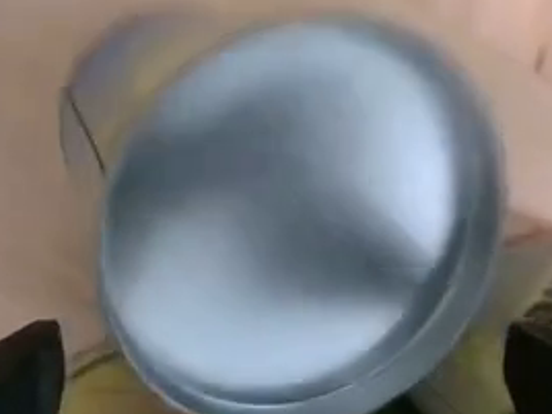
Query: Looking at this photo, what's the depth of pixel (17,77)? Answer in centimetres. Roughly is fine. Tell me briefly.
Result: The camera is separated from pixel (17,77) by 17 cm.
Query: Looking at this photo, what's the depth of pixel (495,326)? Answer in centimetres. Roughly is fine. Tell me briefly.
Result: The camera is separated from pixel (495,326) by 15 cm.
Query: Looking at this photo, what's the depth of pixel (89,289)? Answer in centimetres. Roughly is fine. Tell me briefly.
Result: The camera is separated from pixel (89,289) by 19 cm.
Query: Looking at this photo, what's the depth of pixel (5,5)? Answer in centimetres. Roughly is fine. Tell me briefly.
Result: The camera is separated from pixel (5,5) by 16 cm.
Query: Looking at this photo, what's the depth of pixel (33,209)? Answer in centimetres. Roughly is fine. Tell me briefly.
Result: The camera is separated from pixel (33,209) by 18 cm.
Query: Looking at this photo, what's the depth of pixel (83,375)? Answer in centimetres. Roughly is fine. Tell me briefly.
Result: The camera is separated from pixel (83,375) by 19 cm.
